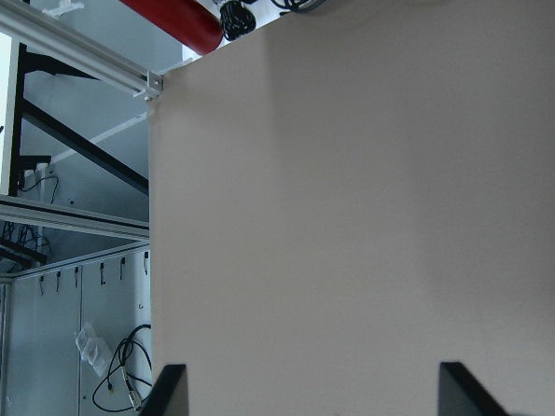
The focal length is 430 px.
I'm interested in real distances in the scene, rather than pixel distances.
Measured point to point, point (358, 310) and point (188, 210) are 10.6 in apart.
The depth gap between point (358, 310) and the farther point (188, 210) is 6.1 in.
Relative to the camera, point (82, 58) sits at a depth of 22.0 in.
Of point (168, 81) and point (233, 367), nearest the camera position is point (233, 367).
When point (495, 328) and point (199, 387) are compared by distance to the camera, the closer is point (495, 328).
